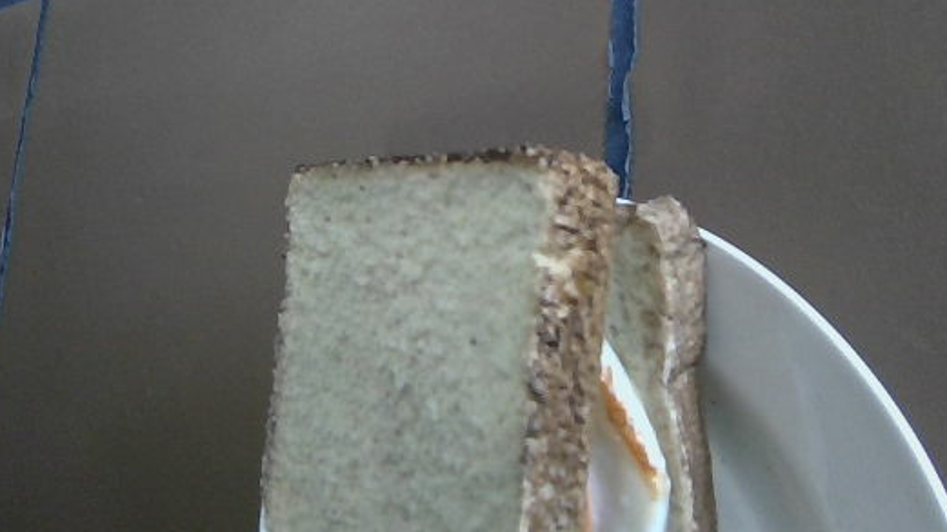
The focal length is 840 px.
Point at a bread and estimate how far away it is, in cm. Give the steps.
Location: (437, 371)
Edges: (277, 357), (597, 386)
Apparent size = √((597 - 277)² + (386 - 357)²) = 321 px
Physical size ≈ 5.6 cm
Distance from the camera = focal length × physical size / apparent size = 840 × 5.6 / 321 = 14.7 cm
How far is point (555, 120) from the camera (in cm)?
26.6
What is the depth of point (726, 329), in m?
0.19
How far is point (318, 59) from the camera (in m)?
0.35
